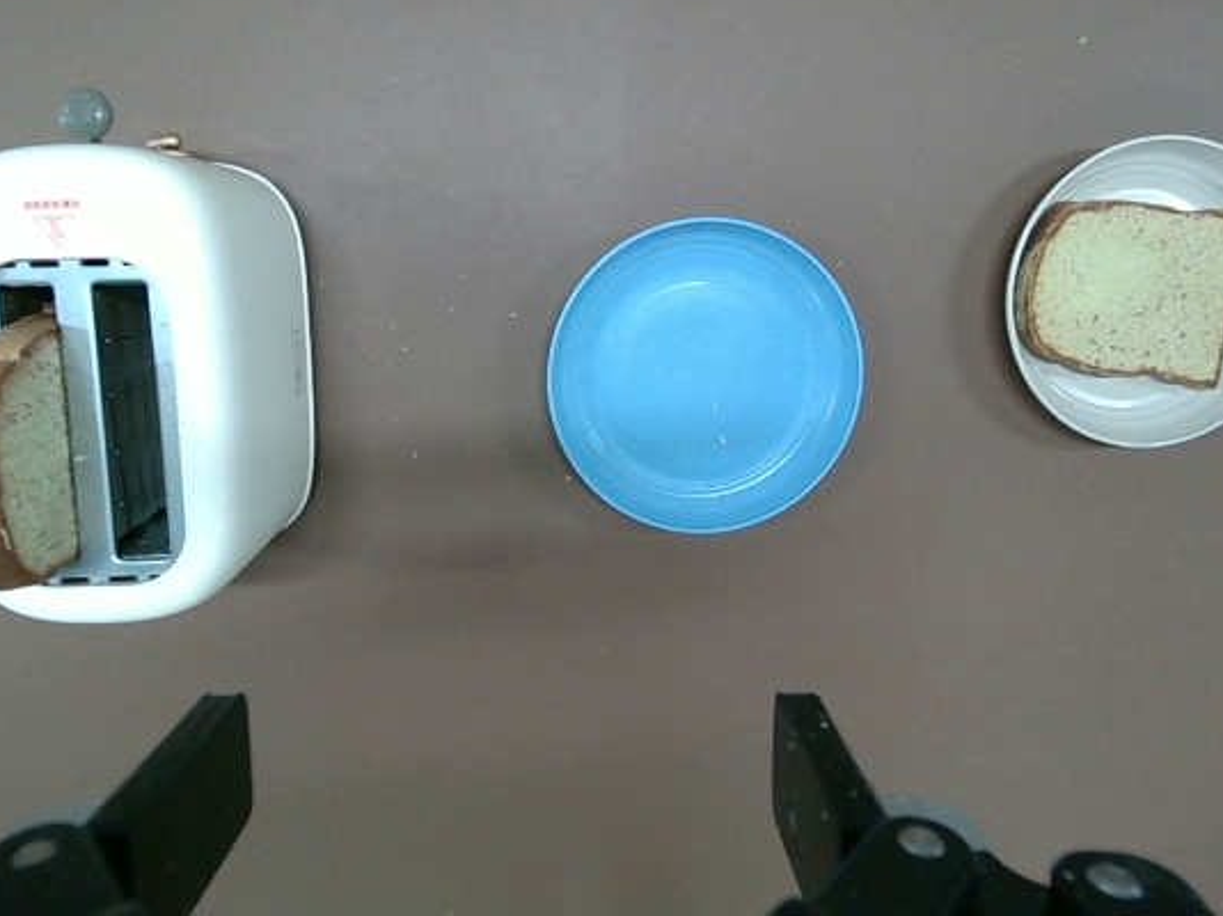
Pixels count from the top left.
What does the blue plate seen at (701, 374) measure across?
20.1 centimetres

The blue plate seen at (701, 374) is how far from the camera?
56.9 centimetres

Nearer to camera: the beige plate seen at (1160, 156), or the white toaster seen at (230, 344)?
the white toaster

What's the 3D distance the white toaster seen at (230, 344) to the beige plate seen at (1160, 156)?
56.5 centimetres

